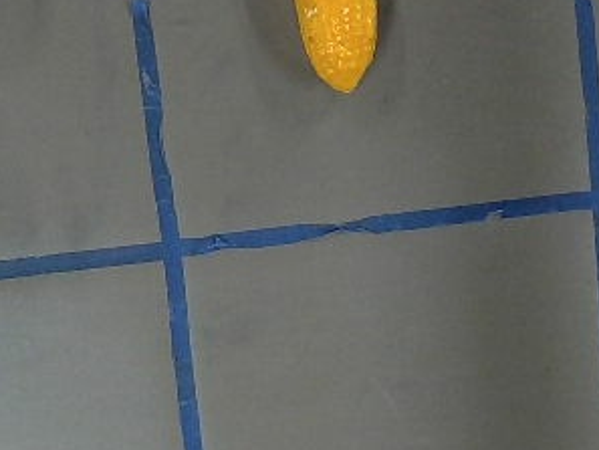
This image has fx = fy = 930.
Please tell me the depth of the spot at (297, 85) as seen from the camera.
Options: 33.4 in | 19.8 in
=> 19.8 in
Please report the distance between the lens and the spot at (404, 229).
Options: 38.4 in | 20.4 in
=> 20.4 in
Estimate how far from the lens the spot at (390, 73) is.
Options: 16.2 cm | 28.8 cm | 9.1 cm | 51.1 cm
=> 51.1 cm
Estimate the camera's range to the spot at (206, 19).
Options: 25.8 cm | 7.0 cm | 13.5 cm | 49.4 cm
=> 49.4 cm
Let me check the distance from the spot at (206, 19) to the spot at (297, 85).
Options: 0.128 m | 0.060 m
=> 0.060 m
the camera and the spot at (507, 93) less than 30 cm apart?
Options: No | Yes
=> No
